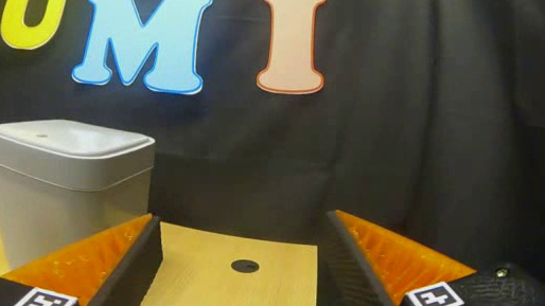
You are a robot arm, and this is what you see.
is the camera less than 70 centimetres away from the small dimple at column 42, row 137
yes
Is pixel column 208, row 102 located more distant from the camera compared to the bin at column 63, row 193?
yes
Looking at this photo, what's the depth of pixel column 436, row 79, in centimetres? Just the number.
69.1
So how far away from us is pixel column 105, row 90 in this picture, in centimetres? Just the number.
78.5
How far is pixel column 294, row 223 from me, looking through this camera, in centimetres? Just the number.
85.7
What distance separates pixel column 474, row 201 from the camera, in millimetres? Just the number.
589
